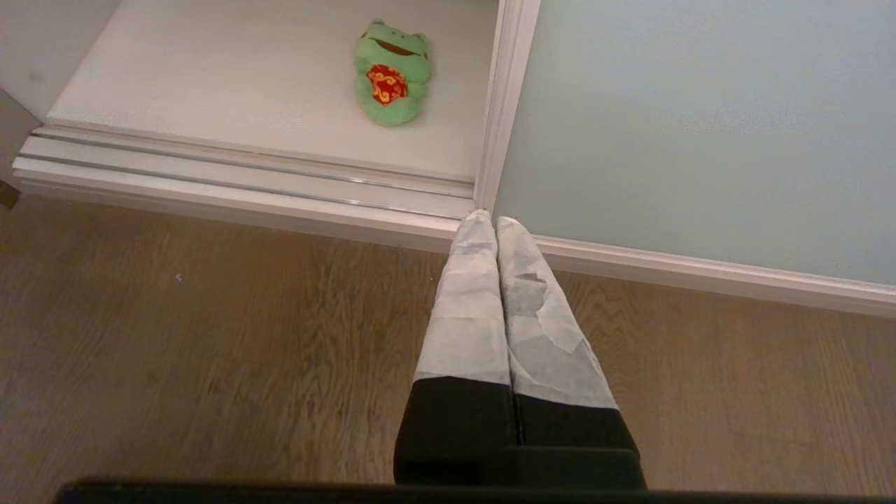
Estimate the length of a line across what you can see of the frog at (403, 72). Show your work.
Physical span ≈ 12.1 cm
Opposite edges: (356, 72), (430, 72)
Apparent span = 430 − 356 = 74 px
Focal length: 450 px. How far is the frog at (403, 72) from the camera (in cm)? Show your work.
Distance = focal length × physical span / apparent span = 450 × 12.1 / 74 = 73.6 cm
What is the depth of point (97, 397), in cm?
64.3
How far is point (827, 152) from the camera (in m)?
0.453
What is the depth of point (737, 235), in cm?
60.4
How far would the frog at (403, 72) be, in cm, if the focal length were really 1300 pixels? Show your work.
Distance = focal length × physical span / apparent span = 1300 × 12.1 / 74 = 212.6 cm
